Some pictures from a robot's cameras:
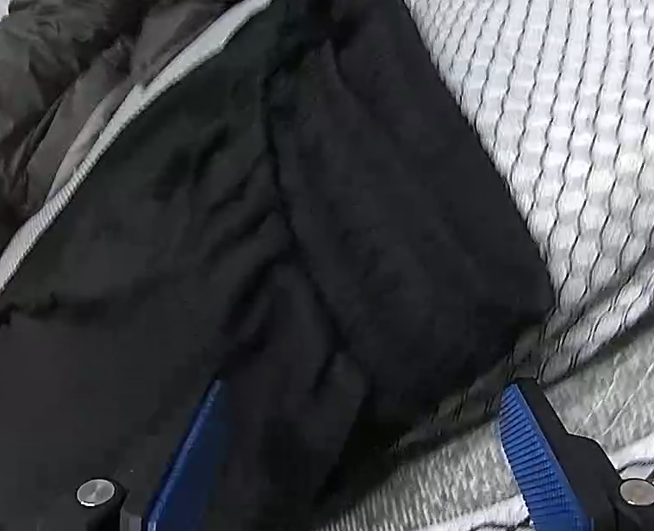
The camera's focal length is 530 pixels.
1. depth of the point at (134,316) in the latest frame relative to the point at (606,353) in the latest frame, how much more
5.1 cm
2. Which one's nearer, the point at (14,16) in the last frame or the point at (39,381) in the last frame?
the point at (39,381) in the last frame
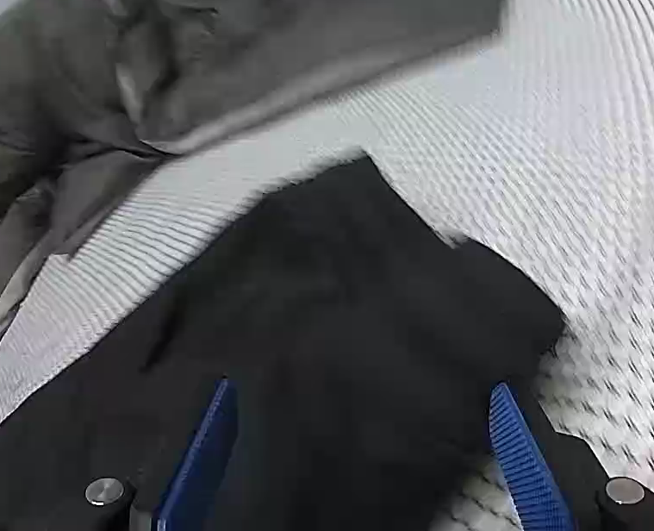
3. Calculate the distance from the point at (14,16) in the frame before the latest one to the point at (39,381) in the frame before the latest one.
91.5 cm
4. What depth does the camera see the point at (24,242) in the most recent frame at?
71.7 cm
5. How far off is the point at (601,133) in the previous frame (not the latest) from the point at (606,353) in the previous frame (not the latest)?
8.7 cm
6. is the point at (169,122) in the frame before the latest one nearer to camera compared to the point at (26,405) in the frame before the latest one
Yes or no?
no
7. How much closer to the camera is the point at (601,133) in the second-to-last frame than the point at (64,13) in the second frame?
50.8 cm
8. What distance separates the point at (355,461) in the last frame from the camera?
18.9 cm
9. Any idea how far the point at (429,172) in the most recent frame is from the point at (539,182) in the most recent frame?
8.6 cm
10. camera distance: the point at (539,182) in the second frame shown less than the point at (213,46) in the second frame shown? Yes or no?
yes
